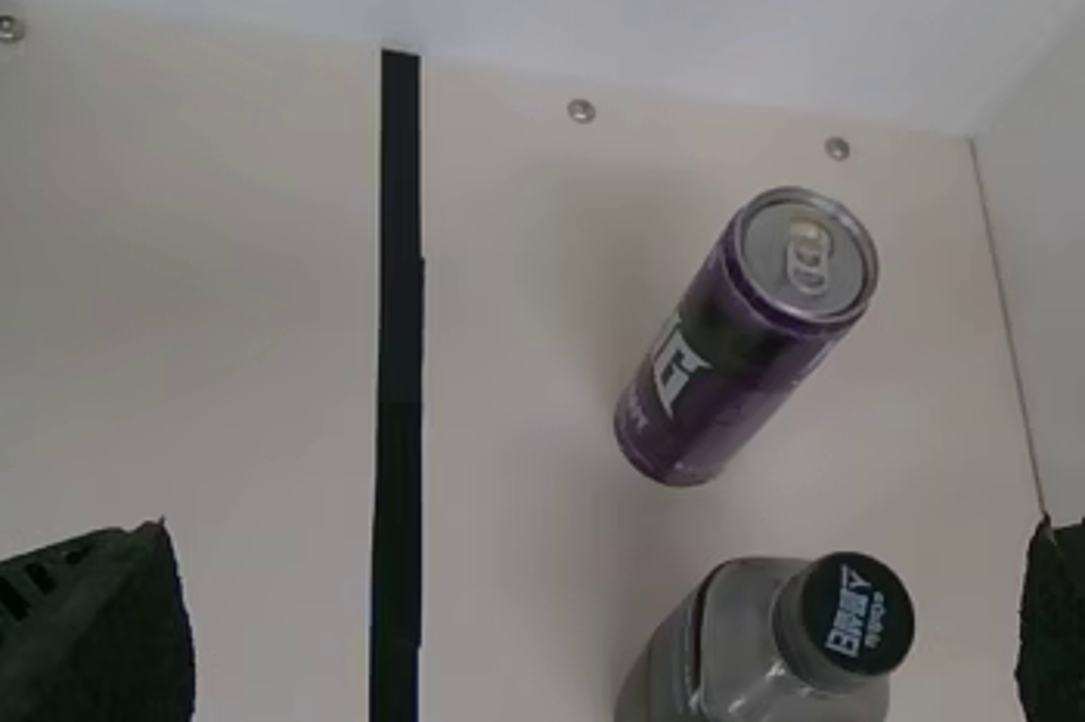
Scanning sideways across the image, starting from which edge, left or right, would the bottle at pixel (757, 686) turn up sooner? right
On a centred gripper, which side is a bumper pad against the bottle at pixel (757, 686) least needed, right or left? left
